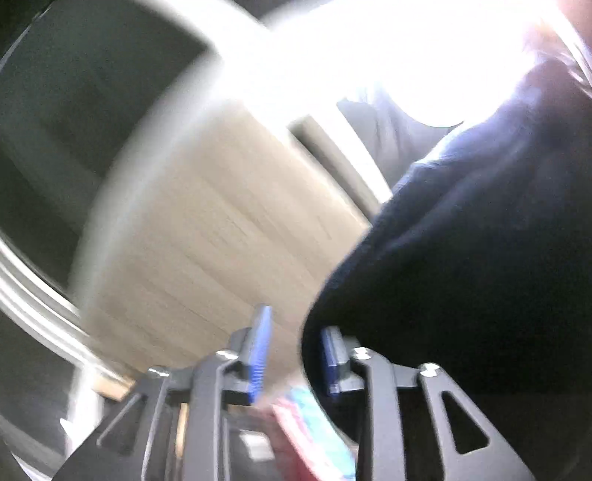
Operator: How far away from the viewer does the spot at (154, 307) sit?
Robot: 10.0 inches
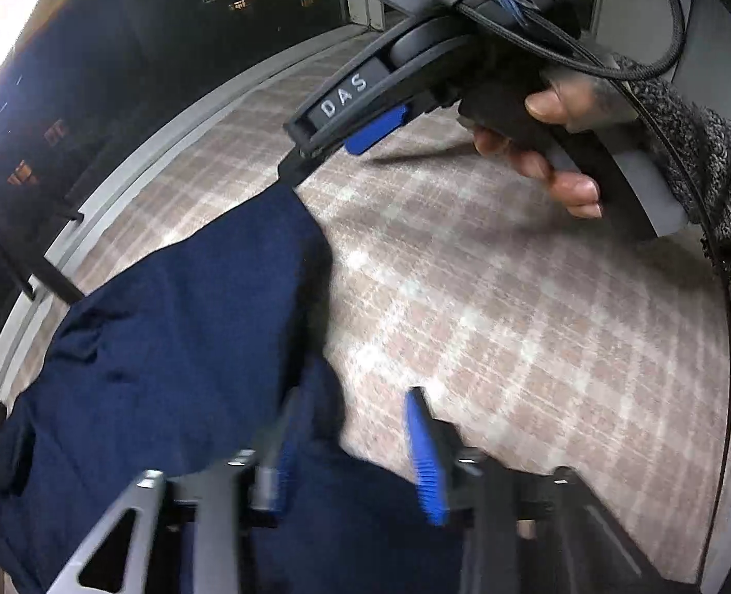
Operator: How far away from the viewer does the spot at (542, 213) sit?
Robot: 7.9 inches
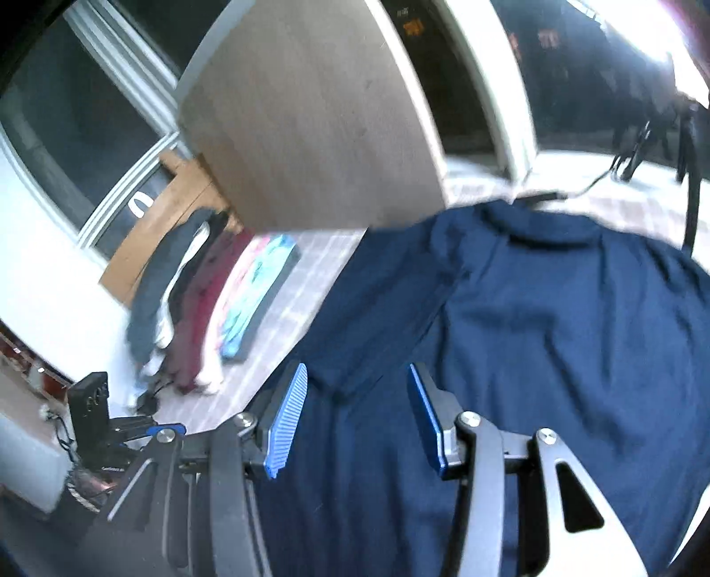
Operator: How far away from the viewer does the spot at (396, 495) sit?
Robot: 7.1 inches
